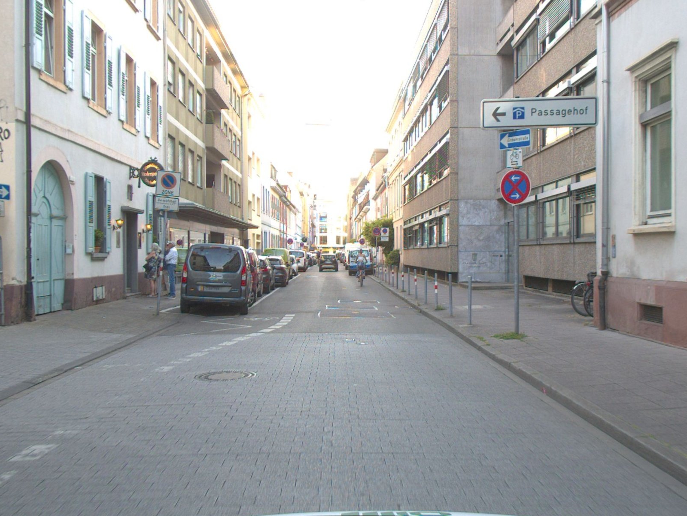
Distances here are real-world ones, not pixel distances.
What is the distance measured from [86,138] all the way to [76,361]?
29.0ft

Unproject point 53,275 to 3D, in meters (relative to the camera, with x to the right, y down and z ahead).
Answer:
(-6.78, 0.39, 16.37)

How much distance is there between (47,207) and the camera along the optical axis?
16.1m

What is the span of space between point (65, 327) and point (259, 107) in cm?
4720

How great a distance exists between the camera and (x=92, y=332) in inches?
547

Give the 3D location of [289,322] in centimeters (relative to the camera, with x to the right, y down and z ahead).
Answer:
(-123, 140, 1580)

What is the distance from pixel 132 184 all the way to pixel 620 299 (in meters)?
15.4

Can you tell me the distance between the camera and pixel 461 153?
30637 mm

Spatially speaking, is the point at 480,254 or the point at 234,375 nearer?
the point at 234,375

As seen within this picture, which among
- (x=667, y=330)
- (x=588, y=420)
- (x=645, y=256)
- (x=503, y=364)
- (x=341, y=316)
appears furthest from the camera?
(x=341, y=316)

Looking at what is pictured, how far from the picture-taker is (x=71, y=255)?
56.2ft

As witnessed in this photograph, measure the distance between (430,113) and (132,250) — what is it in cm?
2027

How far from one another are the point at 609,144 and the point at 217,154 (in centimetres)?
2694

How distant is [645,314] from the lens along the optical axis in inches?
452

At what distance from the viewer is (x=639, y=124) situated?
1171 centimetres

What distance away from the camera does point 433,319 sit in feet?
55.6

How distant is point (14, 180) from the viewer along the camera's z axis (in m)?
14.0

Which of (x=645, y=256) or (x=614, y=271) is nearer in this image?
(x=645, y=256)

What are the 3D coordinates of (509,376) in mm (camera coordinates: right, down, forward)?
(2147, 1454, 8915)

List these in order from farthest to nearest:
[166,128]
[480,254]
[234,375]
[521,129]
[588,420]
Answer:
[480,254] → [166,128] → [521,129] → [234,375] → [588,420]

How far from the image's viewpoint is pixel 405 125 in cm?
4972

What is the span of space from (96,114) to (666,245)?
1450 centimetres

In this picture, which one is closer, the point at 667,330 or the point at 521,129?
the point at 667,330
